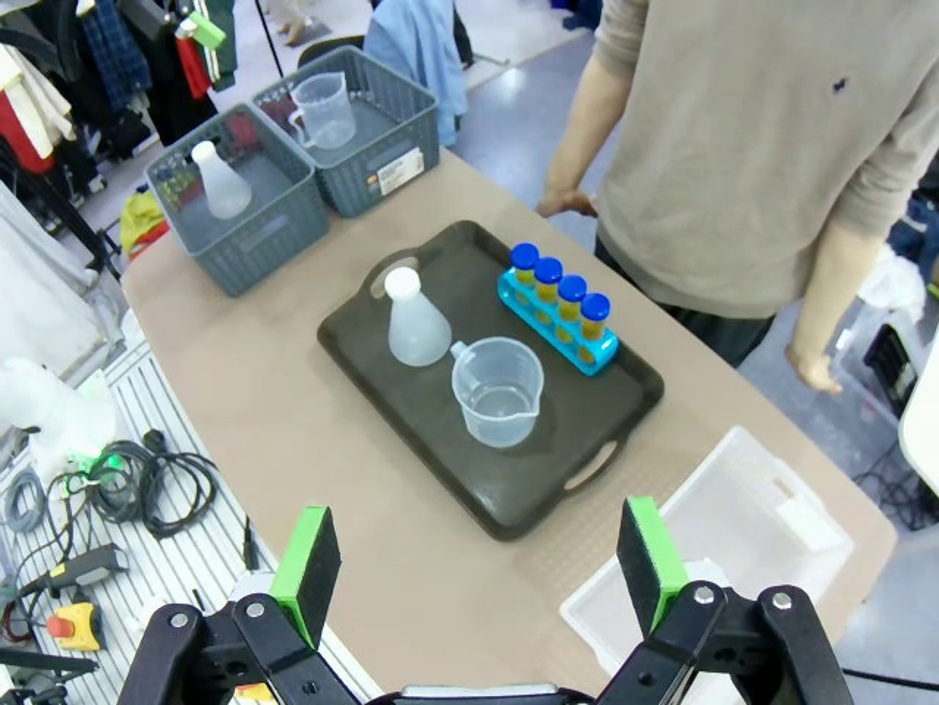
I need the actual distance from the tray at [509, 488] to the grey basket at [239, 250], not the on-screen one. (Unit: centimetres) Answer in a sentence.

The 3D distance between the tray at [509, 488] and the grey basket at [239, 250] comes to 50.0 centimetres.

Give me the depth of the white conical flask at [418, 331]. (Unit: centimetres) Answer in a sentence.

The distance from the camera to the white conical flask at [418, 331] is 64.3 centimetres.

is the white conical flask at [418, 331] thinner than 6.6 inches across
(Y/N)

Y

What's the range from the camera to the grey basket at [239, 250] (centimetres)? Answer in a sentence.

The depth of the grey basket at [239, 250] is 71.2 centimetres.

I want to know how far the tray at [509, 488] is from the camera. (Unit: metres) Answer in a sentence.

The tray at [509, 488] has a depth from the camera of 0.616 metres.

